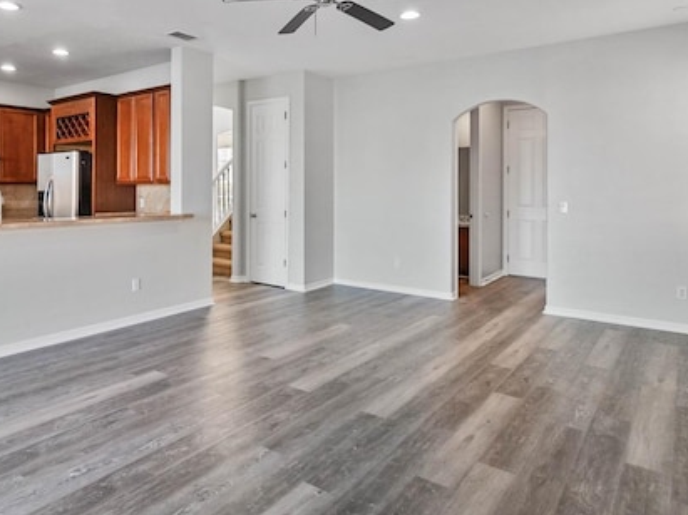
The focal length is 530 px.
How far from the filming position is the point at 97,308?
4633 mm

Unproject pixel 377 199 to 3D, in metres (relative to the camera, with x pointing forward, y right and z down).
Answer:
(7.01, 0.41, -0.77)

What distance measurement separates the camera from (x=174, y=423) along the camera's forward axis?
2.93 metres

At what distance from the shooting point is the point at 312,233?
6.96 meters

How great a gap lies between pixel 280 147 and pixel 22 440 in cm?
501

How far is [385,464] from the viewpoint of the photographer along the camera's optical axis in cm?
266

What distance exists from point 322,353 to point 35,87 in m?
5.96

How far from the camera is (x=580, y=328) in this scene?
5.43 m

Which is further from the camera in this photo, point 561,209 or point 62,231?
point 561,209

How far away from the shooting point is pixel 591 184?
5.65 metres

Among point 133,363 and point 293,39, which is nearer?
point 133,363

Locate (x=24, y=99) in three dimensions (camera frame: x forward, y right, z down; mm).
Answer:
(6820, -4539, -2246)

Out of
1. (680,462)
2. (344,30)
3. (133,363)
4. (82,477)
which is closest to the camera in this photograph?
(82,477)

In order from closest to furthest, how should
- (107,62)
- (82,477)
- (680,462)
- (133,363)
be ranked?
(82,477) < (680,462) < (133,363) < (107,62)

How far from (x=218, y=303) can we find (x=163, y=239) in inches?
44.7

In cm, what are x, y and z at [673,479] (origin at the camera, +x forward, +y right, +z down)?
(272, 149, 101)

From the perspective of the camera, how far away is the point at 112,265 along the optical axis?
4.74m

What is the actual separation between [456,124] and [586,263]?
2.09 metres

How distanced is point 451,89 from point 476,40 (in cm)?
93

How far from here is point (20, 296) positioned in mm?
4012

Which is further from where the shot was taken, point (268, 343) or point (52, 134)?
point (52, 134)

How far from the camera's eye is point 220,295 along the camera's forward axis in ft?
21.3

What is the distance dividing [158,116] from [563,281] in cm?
483
